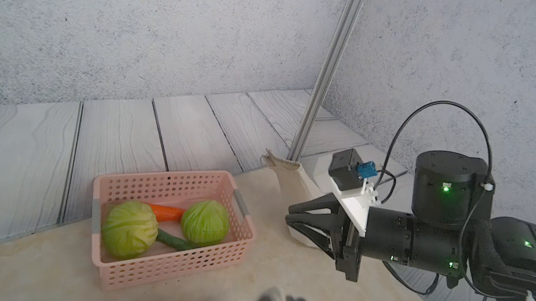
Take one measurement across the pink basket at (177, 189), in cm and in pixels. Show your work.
Actual size ≈ 21.1 cm
Edges: (170, 172), (174, 277)
Size in pixels = √((174 − 170)² + (277 − 172)²) = 105 px
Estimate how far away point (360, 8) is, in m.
0.886
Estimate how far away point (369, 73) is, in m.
0.886
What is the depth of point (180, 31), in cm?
60.2
